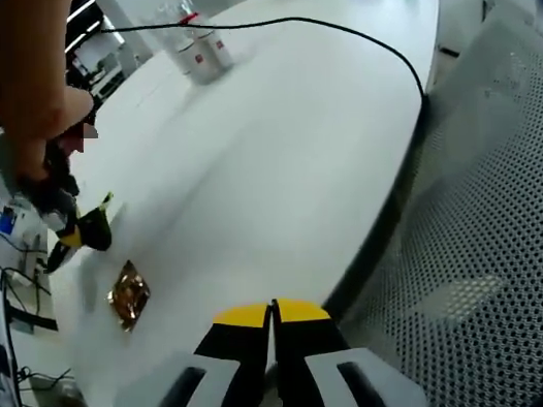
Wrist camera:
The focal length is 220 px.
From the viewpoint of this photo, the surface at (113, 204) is 10.7 in away.
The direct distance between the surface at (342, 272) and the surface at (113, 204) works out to 12.7 in.
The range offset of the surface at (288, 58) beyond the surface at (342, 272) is 6.2 in.
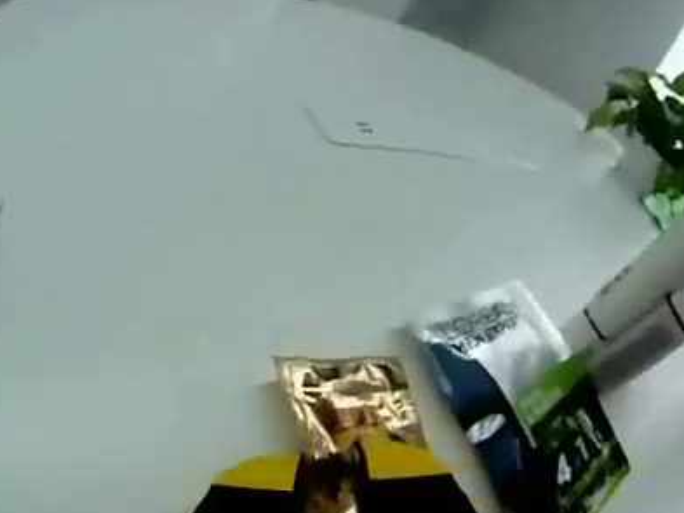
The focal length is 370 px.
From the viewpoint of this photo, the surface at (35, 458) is 3.2 in away.
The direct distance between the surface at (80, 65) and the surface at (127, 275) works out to 9.9 in.
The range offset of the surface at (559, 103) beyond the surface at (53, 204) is 36.3 in.
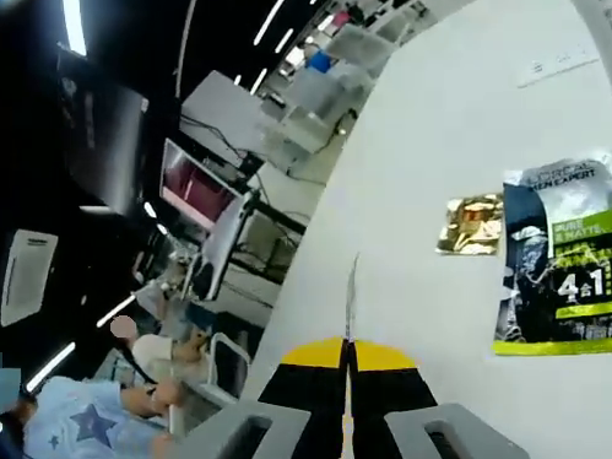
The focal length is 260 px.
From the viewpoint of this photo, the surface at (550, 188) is 5.3 in away.
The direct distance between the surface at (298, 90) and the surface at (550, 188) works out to 104.7 in.
